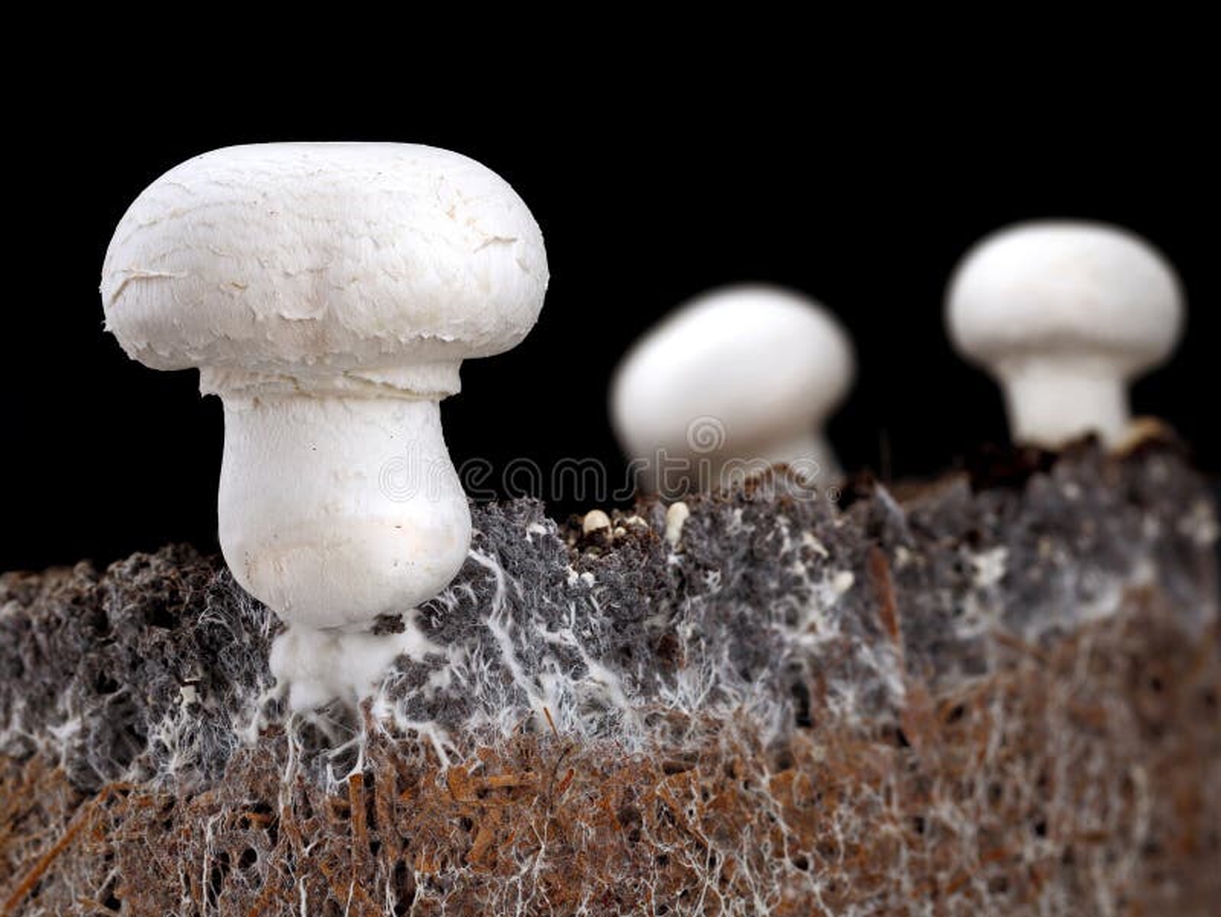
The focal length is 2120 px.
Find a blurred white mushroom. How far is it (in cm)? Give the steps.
Position in the image: (1066, 325)
Opposite edges: (974, 249), (1130, 377)
Apparent span = √((1130 − 974)² + (377 − 249)²) = 202 px
Physical span ≈ 3.8 cm
Depth = focal length × physical span ÷ apparent span = 2120 × 3.8 ÷ 202 = 39.9 cm
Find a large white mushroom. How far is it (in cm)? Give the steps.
Position in the image: (331, 350)
Opposite edges: (309, 144), (359, 629)
Apparent span = √((359 − 309)² + (629 − 144)²) = 488 px
Physical span ≈ 5.9 cm
Depth = focal length × physical span ÷ apparent span = 2120 × 5.9 ÷ 488 = 25.6 cm
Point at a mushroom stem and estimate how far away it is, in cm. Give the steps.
Position in the image: (341, 504)
Opposite edges: (225, 455), (463, 559)
Apparent span = √((463 − 225)² + (559 − 455)²) = 260 px
Physical span ≈ 3.2 cm
Depth = focal length × physical span ÷ apparent span = 2120 × 3.2 ÷ 260 = 26.1 cm
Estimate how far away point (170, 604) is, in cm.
27.9
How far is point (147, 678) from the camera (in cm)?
28.0
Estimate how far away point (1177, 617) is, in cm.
38.7
